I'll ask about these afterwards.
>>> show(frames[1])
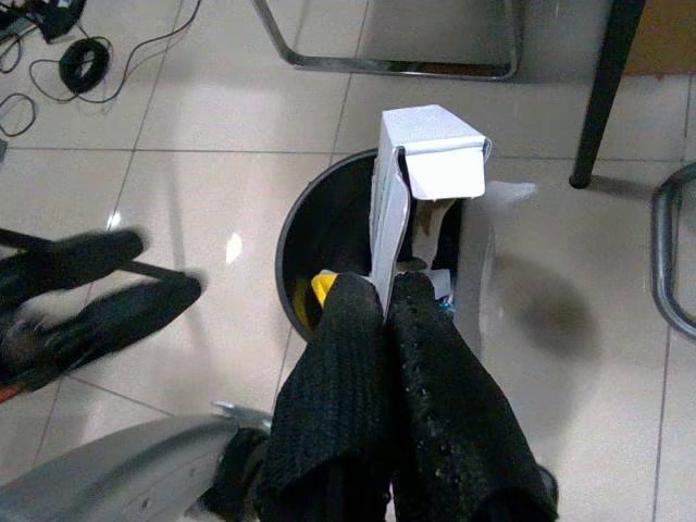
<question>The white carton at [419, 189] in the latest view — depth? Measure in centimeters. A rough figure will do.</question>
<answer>~8 centimeters</answer>
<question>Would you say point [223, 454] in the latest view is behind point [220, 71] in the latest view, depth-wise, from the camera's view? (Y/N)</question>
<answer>N</answer>
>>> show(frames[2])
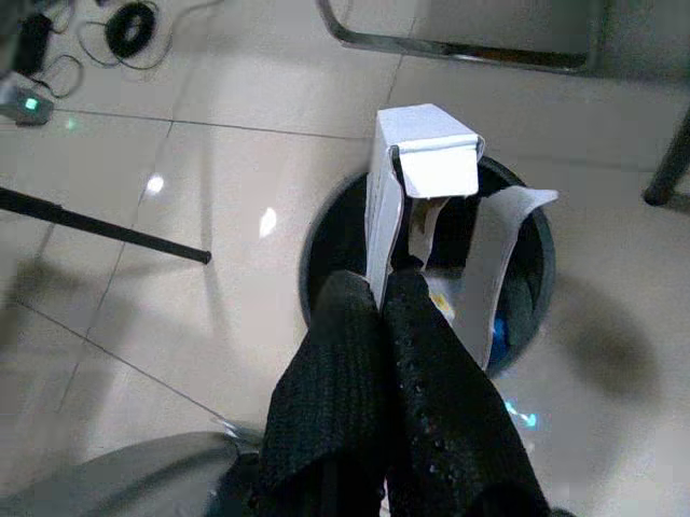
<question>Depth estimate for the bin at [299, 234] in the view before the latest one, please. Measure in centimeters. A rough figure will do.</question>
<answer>~54 centimeters</answer>
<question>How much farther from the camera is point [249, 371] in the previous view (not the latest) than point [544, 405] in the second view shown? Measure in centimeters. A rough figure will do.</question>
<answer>23 centimeters</answer>
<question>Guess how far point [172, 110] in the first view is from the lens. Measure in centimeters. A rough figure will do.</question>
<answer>~101 centimeters</answer>
